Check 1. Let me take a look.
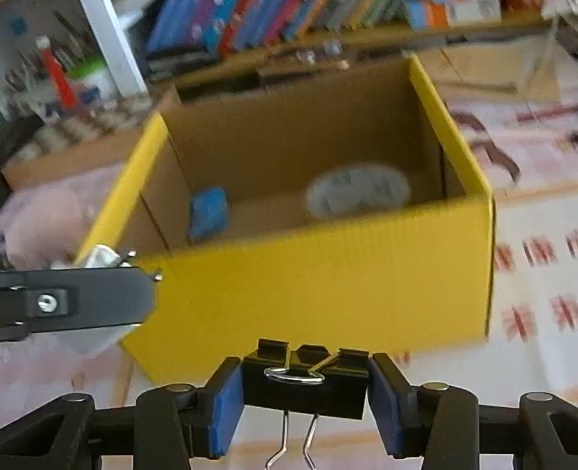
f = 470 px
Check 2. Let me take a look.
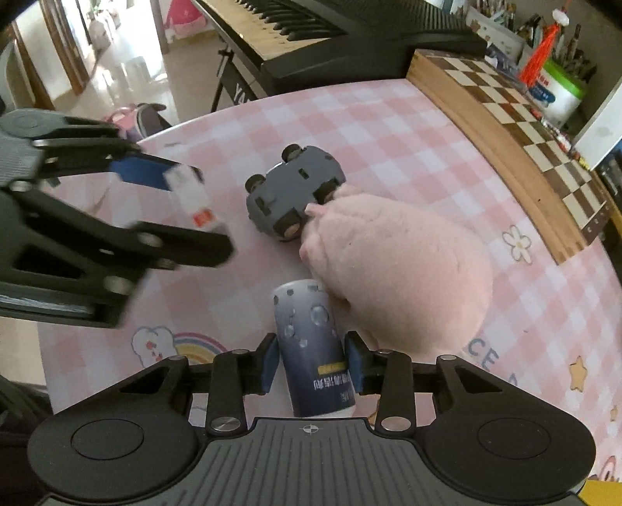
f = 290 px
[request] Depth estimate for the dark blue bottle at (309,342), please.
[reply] 12.1cm
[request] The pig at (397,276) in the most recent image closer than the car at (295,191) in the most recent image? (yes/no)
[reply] Yes
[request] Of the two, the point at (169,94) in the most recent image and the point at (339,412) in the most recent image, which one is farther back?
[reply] The point at (169,94) in the most recent image
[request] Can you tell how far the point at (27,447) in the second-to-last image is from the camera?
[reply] 7.0cm
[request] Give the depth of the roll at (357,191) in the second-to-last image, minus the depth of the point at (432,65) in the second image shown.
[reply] 13.3cm
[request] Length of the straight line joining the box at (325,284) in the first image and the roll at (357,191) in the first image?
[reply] 14.8cm
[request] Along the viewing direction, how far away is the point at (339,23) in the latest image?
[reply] 30.5cm
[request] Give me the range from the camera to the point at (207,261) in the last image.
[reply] 12.8cm
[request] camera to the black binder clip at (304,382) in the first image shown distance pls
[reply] 12.4cm
